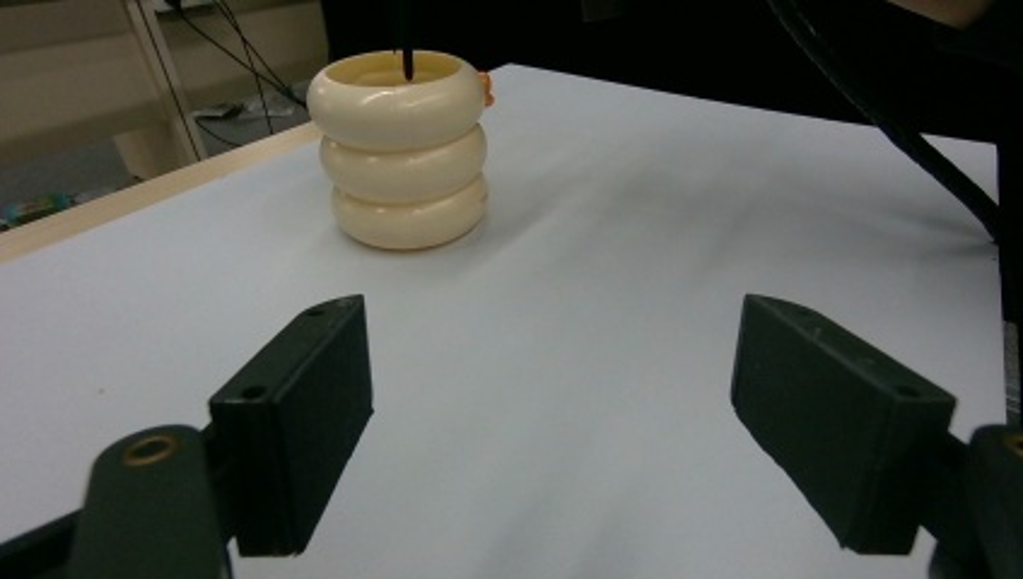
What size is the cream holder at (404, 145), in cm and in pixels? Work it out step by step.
Physical span: about 12.6 cm
Edge pixels: (399, 54), (399, 247)
Span in pixels = 247 - 54 = 193 px
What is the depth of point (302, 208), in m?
0.38
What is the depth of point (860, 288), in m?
0.30
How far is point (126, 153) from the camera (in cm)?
151.8
